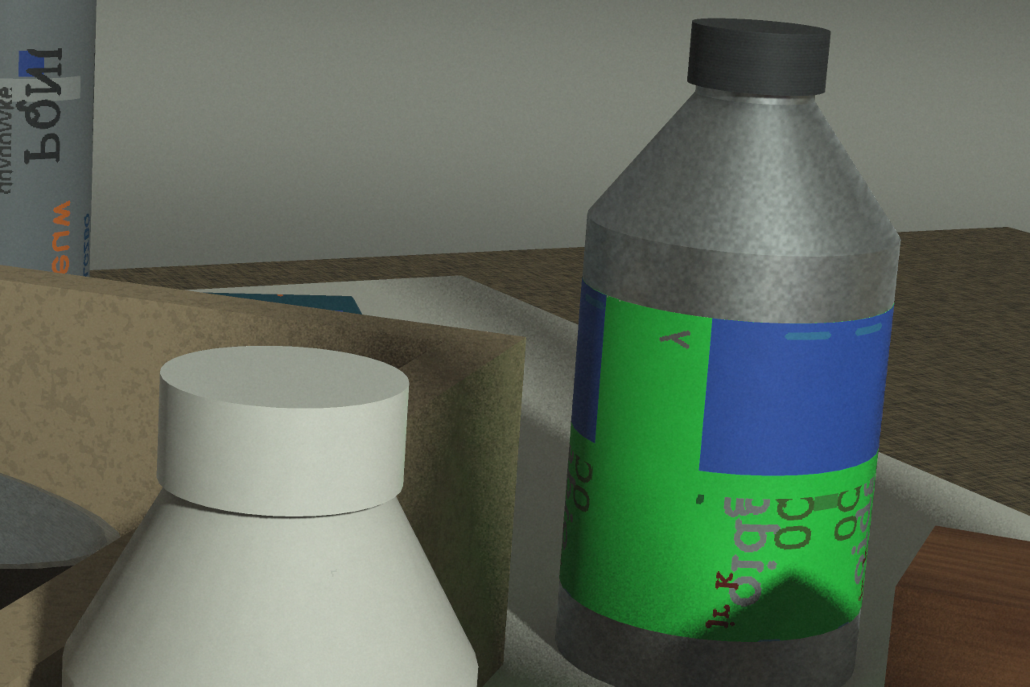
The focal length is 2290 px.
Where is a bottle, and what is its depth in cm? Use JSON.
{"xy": [728, 385], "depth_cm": 47.8}
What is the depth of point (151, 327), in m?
0.504
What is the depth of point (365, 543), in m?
0.271
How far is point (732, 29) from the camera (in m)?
0.483
